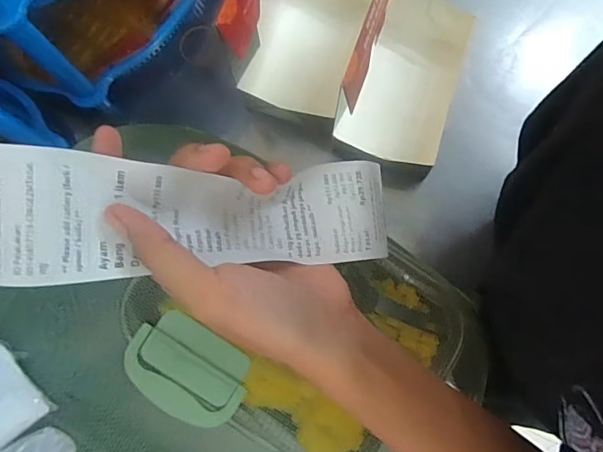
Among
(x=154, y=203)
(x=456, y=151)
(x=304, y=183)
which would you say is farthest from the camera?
(x=456, y=151)

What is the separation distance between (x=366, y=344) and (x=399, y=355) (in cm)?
2.8

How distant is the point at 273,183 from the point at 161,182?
51 millimetres

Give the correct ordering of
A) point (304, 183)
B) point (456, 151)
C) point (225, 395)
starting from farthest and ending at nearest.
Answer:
point (456, 151), point (225, 395), point (304, 183)

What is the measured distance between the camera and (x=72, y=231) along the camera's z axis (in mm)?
202

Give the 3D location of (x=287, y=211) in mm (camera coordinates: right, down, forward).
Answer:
(-7, -8, 250)

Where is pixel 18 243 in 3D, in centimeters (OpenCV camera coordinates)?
(-11.3, 0.7, 19.3)

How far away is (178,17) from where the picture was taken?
51.7cm

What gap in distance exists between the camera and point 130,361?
1.115 feet

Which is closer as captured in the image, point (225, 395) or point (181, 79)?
point (225, 395)

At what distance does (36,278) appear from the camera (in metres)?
0.20

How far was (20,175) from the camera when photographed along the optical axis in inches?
7.52

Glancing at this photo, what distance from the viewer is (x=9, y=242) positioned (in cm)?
19.3

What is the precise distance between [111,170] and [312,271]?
0.344 ft

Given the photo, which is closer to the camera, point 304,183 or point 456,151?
point 304,183

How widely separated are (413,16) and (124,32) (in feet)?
1.09

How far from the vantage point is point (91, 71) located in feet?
1.80

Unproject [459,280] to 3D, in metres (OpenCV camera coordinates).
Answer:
(0.173, 0.060, 0.485)

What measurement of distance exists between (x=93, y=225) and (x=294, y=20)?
434 millimetres

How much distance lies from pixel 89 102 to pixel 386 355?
17.00 inches

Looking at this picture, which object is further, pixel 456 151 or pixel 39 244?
pixel 456 151

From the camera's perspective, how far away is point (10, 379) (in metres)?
0.35

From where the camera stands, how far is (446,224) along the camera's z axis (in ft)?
1.66
